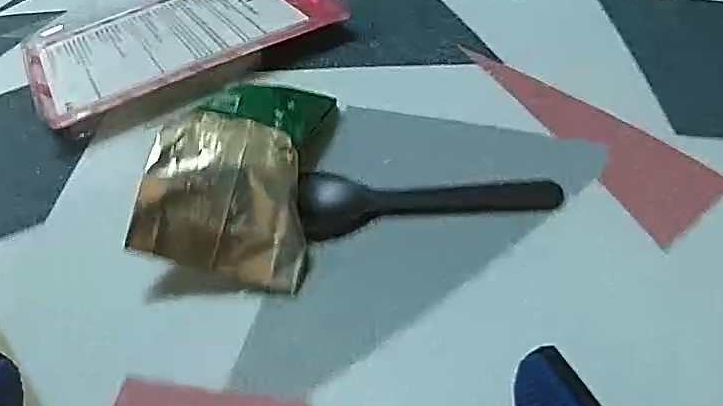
**If the camera were level and pointing due south, would the gold foil wrapper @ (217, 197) be toward the west or east?**
East.

**Which image direction, right or left, takes a centred tool away from the gold foil wrapper?**
Right.

